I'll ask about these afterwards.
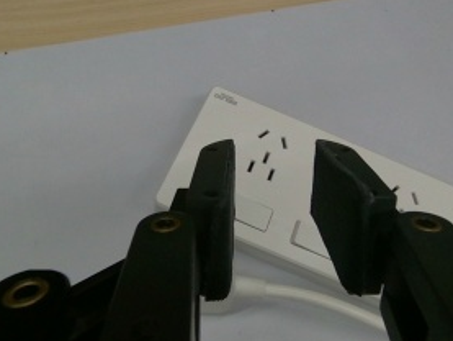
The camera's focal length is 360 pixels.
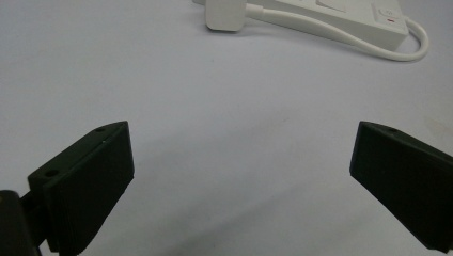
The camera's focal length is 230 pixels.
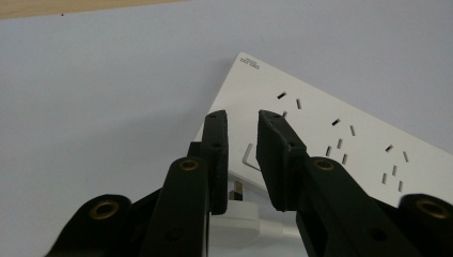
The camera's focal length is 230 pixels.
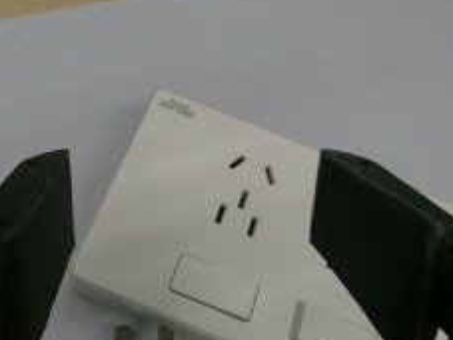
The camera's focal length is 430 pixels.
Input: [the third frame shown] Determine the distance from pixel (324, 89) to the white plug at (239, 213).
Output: Straight line: 13.7 centimeters.
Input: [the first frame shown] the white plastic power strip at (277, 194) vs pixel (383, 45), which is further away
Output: Pixel (383, 45).
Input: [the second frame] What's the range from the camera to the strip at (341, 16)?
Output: Estimated at 21.8 centimeters.
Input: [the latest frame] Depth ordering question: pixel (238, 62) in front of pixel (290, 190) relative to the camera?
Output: nope
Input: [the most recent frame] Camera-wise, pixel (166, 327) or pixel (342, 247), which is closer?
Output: Looks like pixel (342, 247).
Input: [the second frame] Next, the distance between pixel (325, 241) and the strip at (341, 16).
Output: About 19.9 centimeters apart.
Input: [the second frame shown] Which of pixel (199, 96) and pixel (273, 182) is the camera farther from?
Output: That would be pixel (199, 96).
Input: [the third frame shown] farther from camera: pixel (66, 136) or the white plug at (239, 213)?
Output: Pixel (66, 136) lies farther out.
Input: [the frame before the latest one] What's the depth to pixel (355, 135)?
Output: 16.8 centimeters, roughly.
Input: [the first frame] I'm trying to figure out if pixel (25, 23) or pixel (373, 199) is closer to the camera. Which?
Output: Pixel (373, 199) is nearer.
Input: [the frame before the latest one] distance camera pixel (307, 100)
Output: It's 17.0 centimeters away.
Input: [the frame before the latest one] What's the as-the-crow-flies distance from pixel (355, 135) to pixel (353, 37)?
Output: Close to 11.7 centimeters.
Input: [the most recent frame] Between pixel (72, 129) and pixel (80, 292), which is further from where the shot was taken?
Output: I'd go with pixel (72, 129).
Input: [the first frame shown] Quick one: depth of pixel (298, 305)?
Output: About 20.5 centimeters.
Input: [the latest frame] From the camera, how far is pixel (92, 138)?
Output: Maybe 19.0 centimeters.
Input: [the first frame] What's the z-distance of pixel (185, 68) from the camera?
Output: Roughly 26.1 centimeters from the viewpoint.
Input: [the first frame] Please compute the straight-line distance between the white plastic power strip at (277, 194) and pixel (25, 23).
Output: Somewhere around 24.0 centimeters.
